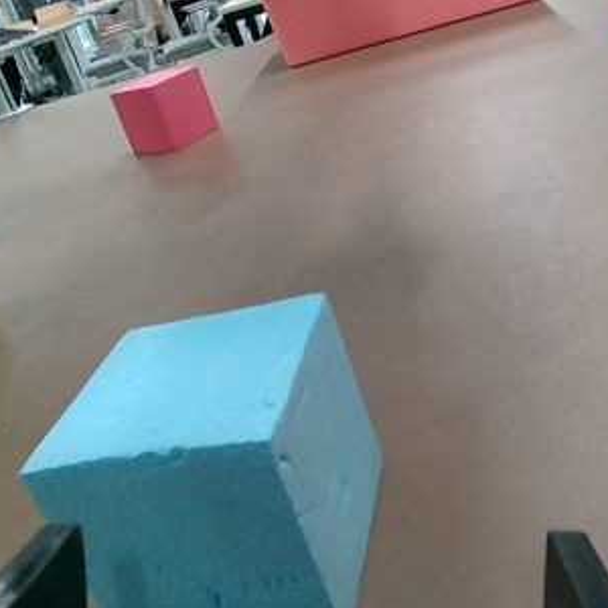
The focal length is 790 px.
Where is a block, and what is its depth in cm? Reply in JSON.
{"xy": [213, 461], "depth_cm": 15.9}
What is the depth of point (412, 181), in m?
0.448
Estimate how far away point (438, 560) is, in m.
0.191
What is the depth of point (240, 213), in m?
0.479
